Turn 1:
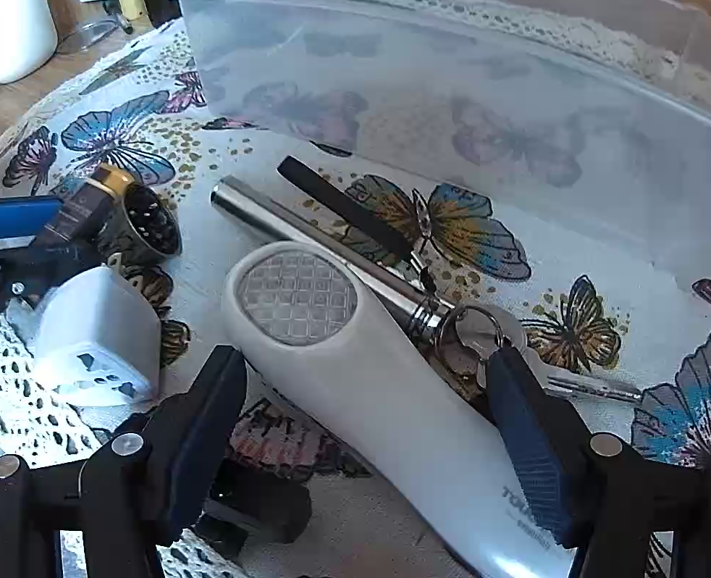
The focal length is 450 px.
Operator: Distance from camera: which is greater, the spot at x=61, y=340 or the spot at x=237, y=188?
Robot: The spot at x=237, y=188 sits farther back.
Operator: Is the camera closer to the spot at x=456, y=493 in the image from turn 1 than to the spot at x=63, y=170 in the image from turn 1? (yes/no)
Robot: Yes.
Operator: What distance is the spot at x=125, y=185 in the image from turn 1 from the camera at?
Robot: It's roughly 15.7cm from the lens.
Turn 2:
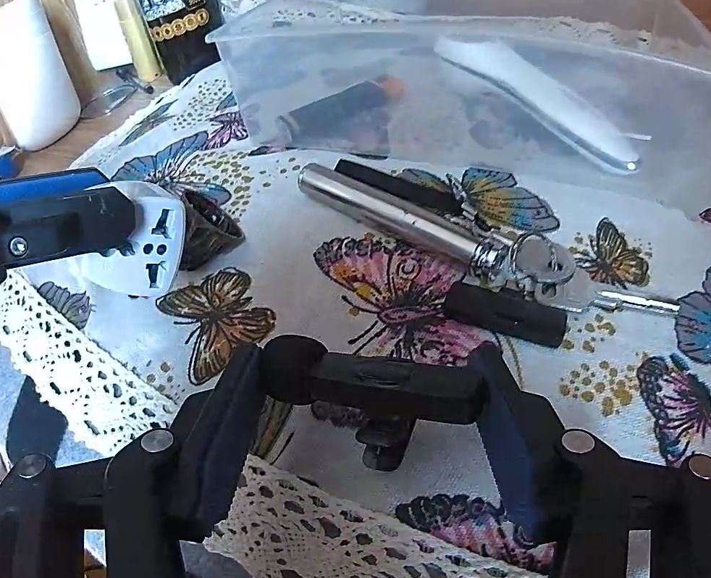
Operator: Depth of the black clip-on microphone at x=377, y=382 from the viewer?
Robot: That's 10.7cm.
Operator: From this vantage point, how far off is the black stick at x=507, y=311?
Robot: Maybe 14.9cm.
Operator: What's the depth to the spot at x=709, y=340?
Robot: Depth: 12.9cm.
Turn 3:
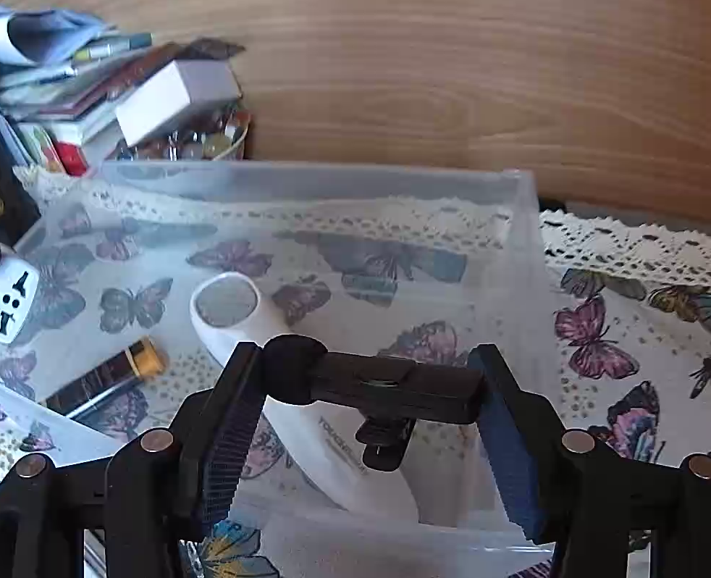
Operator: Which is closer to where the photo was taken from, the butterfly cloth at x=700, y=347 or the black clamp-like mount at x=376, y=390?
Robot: The black clamp-like mount is closest.
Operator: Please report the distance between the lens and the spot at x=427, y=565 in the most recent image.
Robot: Around 14.9cm.
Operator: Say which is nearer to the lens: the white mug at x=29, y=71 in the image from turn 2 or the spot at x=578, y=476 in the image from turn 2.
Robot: The spot at x=578, y=476 in the image from turn 2 is nearer the lens.
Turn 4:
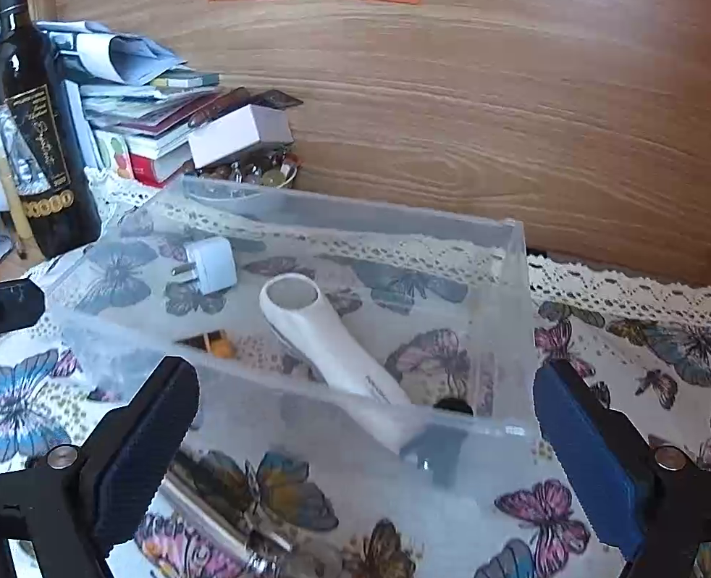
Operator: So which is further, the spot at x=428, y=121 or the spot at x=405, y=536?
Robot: The spot at x=428, y=121 is further.
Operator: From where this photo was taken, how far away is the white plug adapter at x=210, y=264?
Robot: About 31.2cm.
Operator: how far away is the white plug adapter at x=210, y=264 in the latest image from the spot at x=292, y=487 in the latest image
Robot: roughly 17.1cm
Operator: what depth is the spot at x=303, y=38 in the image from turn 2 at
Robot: Roughly 18.2cm.
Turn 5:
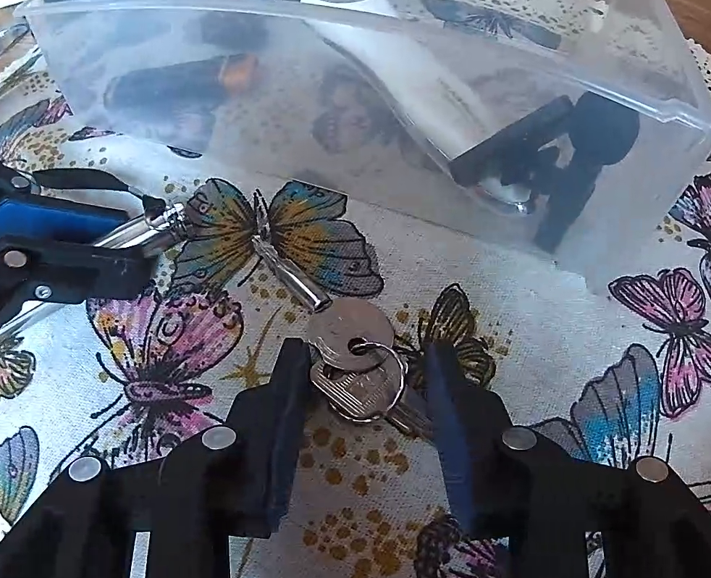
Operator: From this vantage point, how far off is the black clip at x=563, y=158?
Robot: Estimated at 10.5cm.
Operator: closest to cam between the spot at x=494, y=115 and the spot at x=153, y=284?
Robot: Pretty sure it's the spot at x=494, y=115.
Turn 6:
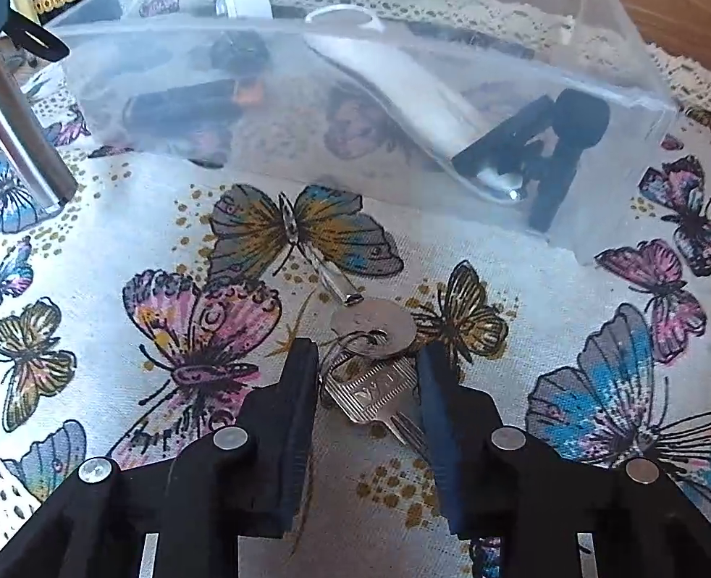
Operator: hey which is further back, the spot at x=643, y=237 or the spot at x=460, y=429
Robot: The spot at x=643, y=237 is farther.
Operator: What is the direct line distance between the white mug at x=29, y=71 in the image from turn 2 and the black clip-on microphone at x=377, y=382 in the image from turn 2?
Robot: About 43.2cm, straight-line.
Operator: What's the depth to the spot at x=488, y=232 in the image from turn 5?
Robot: The camera is 14.6cm from the spot at x=488, y=232 in the image from turn 5.
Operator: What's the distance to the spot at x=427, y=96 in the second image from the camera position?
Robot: Depth: 18.7cm.
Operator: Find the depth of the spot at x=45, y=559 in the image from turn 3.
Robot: 4.8cm.
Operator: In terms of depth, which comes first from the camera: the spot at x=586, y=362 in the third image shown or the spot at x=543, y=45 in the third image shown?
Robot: The spot at x=586, y=362 in the third image shown is nearer.
